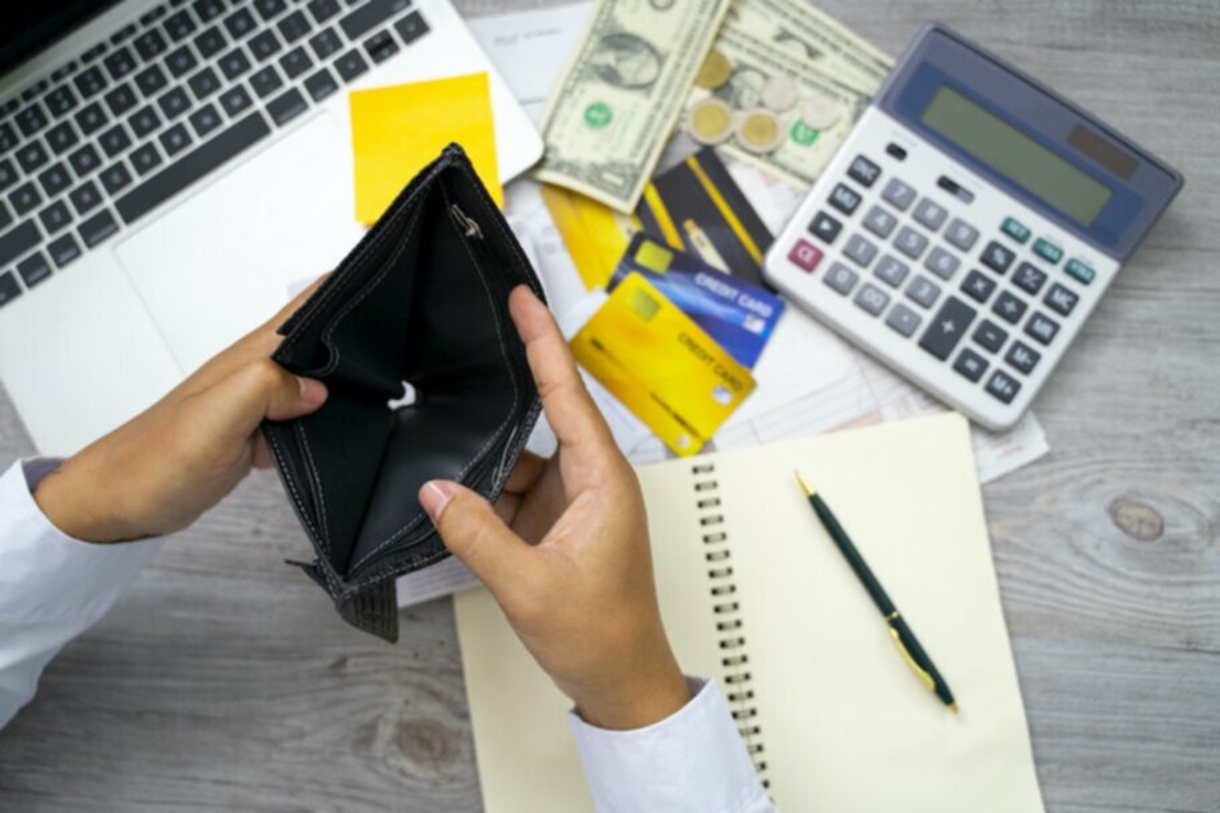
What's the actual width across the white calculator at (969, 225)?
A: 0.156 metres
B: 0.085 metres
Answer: A: 0.156 metres
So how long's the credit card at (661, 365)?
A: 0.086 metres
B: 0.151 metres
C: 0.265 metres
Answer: A: 0.086 metres
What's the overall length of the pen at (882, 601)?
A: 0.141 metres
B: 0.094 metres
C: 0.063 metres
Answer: A: 0.141 metres
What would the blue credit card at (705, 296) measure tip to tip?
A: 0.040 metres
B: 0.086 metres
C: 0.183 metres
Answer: B: 0.086 metres
